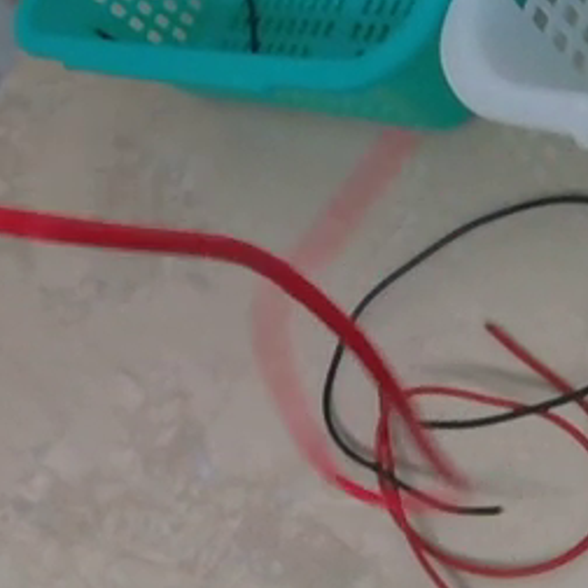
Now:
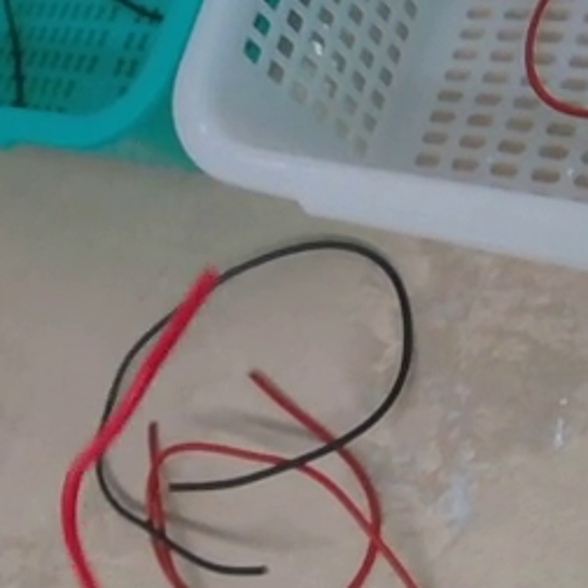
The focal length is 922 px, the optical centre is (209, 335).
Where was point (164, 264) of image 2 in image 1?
[398, 219]
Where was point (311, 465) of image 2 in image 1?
[551, 411]
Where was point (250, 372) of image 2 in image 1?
[486, 323]
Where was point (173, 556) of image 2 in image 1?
[401, 496]
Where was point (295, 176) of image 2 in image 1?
[571, 110]
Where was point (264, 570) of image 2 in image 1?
[498, 511]
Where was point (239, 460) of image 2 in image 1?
[474, 404]
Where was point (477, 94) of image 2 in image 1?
out of view
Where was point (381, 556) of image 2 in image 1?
out of view
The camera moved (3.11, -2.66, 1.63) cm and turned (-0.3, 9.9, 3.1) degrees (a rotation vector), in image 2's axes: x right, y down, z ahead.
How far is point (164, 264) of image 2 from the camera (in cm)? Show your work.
Same point in image 1: (398, 219)
Lens distortion: small
With the camera's turn undone = (398, 219) rotated by (0.3, -9.9, -3.1) degrees = (230, 211)
Shift in x = 230 - 164 = 66 px
Pixels from centre = 230 - 209 = 21 px
Depth = (focal length * move right - pixels from centre * move ahead) / shift = (922 * 3.11 - 21 * 1.63) / 66 = (2867.42 - 34.23) / 66 = 2833.19 / 66 = 42.9 cm
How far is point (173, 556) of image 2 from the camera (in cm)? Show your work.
Same point in image 1: (401, 496)
Lens distortion: small
With the camera's turn undone = (401, 496) rotated by (0.3, -9.9, -3.1) degrees = (247, 482)
Shift in x = 247 - 173 = 74 px
Pixels from centre = 247 - 209 = 38 px
Depth = (focal length * move right - pixels from centre * move ahead) / shift = (922 * 3.11 - 38 * 1.63) / 74 = (2867.42 - 61.94) / 74 = 2805.48 / 74 = 37.9 cm
